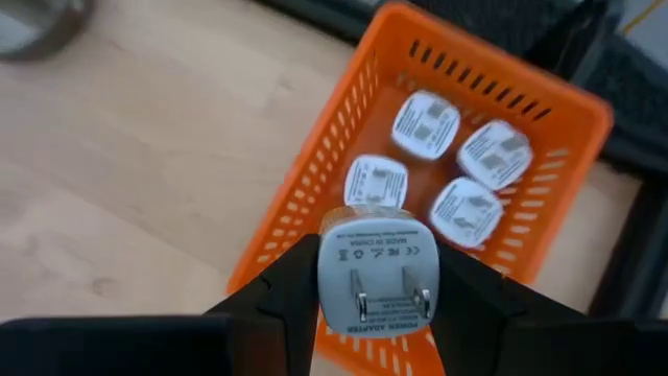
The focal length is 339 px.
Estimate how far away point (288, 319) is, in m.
0.06
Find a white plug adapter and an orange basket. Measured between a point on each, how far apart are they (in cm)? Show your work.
White plug adapter: pixel (378, 251), depth ≈ 8.2 cm
Orange basket: pixel (325, 157), depth ≈ 17.0 cm
Gap in the image plane ≈ 3.5 cm
Depth gap = 17.0 - 8.2 = 8.8 cm
Total distance = sqrt(gap in the image plane^2 + depth gap^2) = sqrt(3.5^2 + 8.8^2) = 9.5 cm
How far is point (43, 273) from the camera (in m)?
0.20
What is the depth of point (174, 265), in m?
0.20
